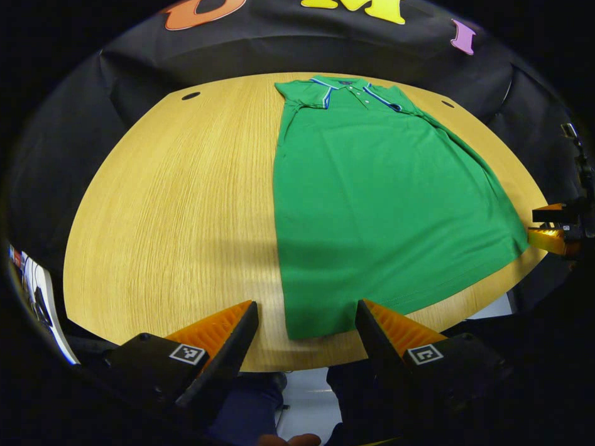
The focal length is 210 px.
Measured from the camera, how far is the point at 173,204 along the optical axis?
7.65 inches

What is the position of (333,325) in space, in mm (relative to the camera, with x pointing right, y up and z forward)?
(27, -91, 135)

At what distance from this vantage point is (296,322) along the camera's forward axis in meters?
0.14

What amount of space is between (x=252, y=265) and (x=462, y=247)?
21.6cm

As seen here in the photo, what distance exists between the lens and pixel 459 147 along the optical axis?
0.25 meters

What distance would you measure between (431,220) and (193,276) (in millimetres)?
243

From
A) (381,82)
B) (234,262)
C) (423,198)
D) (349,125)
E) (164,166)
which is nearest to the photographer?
(234,262)

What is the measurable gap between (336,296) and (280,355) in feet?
0.24

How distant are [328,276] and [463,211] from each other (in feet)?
0.63

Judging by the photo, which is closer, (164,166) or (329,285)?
(329,285)

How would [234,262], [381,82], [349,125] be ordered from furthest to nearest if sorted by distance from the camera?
[381,82] > [349,125] > [234,262]

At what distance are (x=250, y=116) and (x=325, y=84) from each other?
243 millimetres

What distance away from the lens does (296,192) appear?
19.7cm

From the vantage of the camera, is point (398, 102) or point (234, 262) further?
point (398, 102)

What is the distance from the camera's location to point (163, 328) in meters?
0.13

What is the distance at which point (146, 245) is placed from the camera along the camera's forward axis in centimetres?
16.9

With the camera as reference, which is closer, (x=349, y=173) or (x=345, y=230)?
(x=345, y=230)

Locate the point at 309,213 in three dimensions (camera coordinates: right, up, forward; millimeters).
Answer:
(11, 10, 185)

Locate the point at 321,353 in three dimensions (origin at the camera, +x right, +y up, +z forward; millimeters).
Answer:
(17, -116, 125)

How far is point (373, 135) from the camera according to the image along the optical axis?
25.2 cm

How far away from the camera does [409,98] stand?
38.3cm

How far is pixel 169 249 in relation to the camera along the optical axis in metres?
0.17

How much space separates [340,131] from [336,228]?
17.5 centimetres
